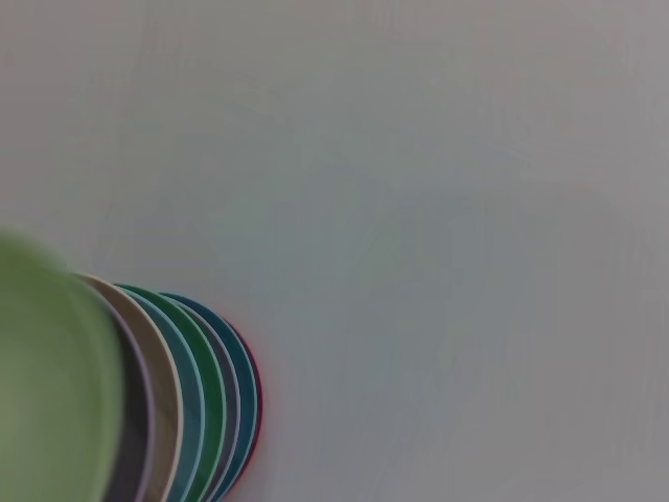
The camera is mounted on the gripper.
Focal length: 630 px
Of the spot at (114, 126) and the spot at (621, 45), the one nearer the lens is the spot at (621, 45).
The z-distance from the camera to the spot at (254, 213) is fifty-five centimetres.
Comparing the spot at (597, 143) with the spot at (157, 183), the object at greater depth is the spot at (157, 183).
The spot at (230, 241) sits fifty-six centimetres from the camera.
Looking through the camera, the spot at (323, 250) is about fifty-four centimetres away.
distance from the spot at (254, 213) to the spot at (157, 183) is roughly ten centimetres
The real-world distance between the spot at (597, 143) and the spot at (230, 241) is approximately thirty-one centimetres.
